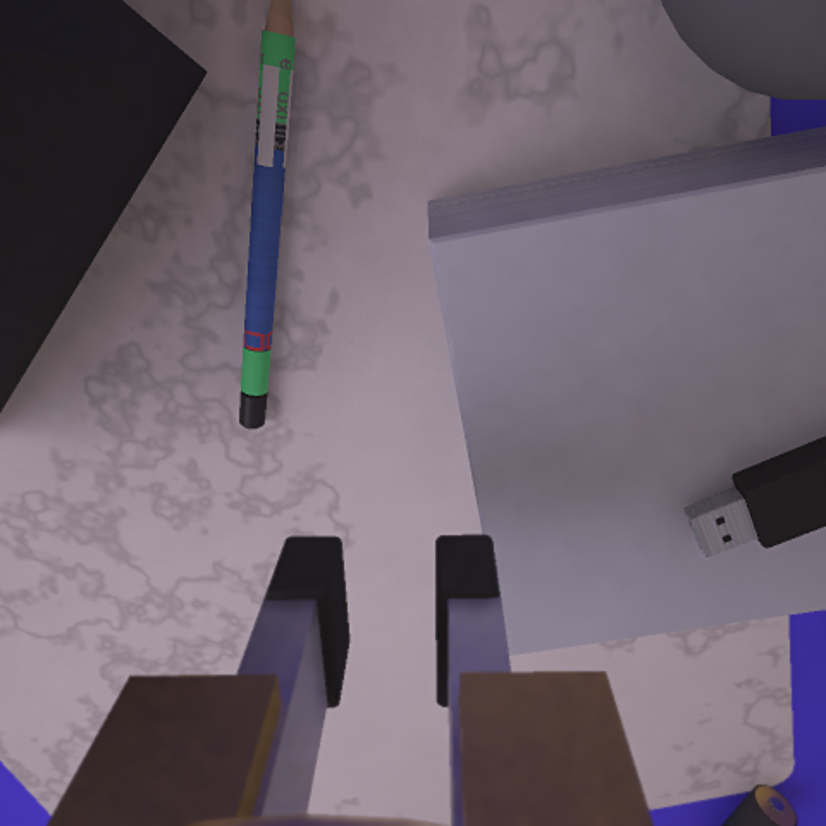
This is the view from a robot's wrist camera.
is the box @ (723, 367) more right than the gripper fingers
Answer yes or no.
Yes.

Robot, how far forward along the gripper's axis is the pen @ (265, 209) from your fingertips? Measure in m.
0.06m.

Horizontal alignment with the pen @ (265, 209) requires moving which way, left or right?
Left.

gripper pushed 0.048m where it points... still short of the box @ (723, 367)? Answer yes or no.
No.

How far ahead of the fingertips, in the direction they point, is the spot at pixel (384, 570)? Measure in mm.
76mm.

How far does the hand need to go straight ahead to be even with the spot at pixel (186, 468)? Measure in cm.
7cm.

